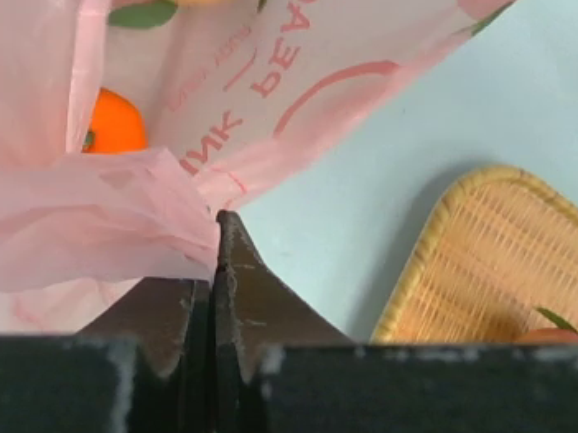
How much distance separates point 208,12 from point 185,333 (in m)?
0.296

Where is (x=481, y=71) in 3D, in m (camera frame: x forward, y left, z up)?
(0.428, -0.125, 0.095)

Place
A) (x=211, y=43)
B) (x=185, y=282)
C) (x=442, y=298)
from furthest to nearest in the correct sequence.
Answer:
(x=442, y=298), (x=211, y=43), (x=185, y=282)

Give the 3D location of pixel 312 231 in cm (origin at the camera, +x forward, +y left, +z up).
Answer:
(38.0, -1.3, -0.8)

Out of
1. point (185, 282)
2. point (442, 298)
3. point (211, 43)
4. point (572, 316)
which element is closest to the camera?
point (185, 282)

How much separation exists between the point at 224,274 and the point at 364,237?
0.959ft

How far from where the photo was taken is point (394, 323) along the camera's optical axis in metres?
0.379

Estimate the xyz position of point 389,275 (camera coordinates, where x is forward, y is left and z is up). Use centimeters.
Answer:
(40.1, -5.9, -3.5)

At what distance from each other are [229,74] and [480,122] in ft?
0.570

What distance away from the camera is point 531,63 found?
1.461 feet

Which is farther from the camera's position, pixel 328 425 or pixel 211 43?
pixel 211 43

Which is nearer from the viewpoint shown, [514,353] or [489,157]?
[514,353]

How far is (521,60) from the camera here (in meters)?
0.441

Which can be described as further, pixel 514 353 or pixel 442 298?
pixel 442 298

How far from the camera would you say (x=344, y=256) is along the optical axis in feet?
1.276

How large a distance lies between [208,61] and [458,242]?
0.185 metres

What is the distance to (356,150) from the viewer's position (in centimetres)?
39.1

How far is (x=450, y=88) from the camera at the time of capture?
16.46 inches

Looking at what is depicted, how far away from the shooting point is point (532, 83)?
0.446 meters

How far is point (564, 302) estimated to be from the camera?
17.43 inches

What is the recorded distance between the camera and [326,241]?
0.384 m

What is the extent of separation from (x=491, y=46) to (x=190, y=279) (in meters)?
0.379

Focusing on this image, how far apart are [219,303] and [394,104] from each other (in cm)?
32.4
